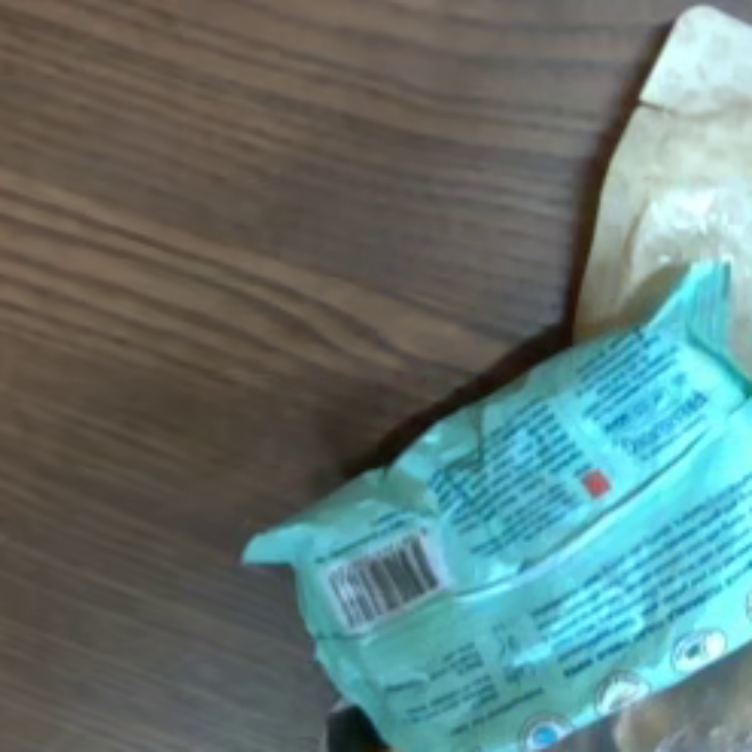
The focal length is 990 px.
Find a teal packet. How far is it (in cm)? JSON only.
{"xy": [610, 522], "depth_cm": 21.4}
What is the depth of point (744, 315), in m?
0.22
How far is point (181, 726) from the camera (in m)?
0.28
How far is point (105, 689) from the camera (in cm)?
28.0
